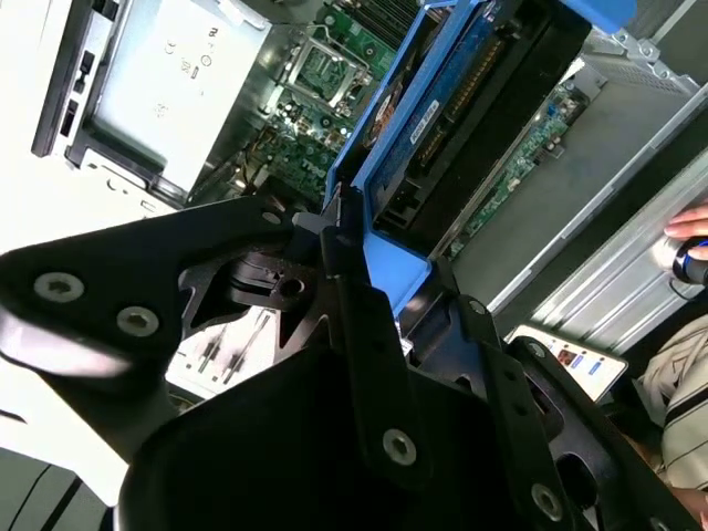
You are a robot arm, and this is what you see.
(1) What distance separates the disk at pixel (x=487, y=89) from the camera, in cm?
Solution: It's about 13.0 cm away.
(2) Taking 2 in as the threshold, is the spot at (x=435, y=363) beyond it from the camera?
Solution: Yep.
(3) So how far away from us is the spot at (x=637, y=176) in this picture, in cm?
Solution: I'd say 27.8 cm.
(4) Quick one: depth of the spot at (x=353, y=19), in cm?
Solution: 38.4 cm.
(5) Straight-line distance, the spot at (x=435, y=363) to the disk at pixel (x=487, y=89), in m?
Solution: It's about 0.082 m.
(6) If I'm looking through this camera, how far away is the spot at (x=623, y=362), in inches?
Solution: Close to 21.5 in.
